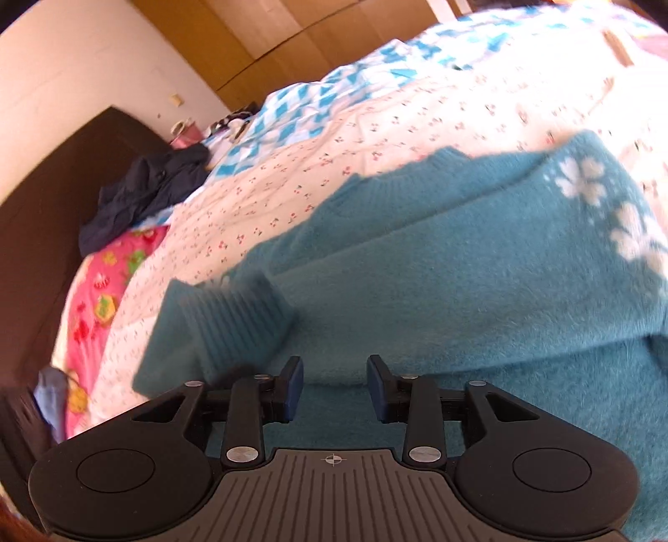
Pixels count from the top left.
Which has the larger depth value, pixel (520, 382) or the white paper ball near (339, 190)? not visible
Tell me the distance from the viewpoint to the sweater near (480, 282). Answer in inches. 7.6 inches
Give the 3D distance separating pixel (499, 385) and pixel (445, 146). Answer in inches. 9.5 inches
